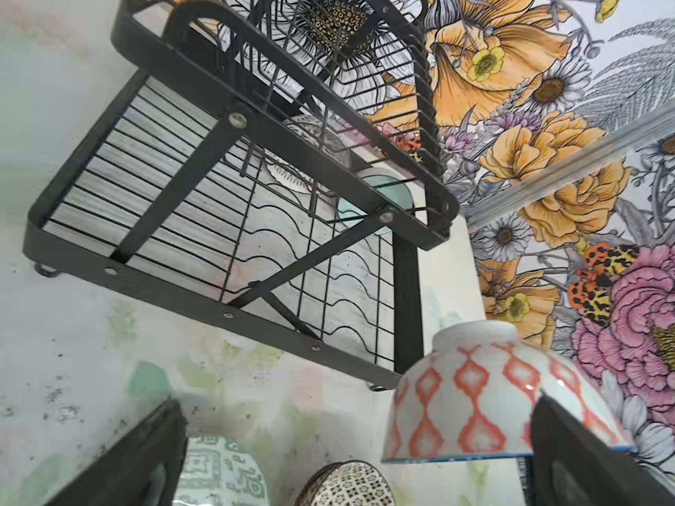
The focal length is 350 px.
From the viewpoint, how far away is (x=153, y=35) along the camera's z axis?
0.138m

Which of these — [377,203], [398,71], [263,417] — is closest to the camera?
[377,203]

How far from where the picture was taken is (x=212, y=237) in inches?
15.83

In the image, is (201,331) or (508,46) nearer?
(201,331)

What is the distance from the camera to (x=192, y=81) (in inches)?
5.93

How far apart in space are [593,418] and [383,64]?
0.563 metres

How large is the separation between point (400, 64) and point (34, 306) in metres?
0.551

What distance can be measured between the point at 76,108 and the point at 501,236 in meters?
0.842

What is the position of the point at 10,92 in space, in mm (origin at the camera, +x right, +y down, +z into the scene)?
(-293, -136, 326)

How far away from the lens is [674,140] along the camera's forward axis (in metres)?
0.618

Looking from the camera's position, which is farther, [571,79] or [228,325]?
[571,79]

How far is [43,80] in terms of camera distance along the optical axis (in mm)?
347

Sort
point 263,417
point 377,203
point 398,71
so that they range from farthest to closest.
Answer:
point 398,71 → point 263,417 → point 377,203

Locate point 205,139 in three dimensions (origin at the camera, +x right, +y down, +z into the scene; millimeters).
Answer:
(-64, -53, 174)

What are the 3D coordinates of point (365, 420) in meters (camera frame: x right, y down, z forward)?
(0.036, 0.192, 0.455)

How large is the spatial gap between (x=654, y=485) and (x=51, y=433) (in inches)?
13.50

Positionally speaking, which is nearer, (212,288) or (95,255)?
(95,255)

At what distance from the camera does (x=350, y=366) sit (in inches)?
15.84

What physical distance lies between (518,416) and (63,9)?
539 mm

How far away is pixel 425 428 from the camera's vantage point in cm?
15.5

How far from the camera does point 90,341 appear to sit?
0.306 metres

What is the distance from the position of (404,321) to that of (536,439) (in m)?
0.408

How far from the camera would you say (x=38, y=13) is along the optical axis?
0.365m
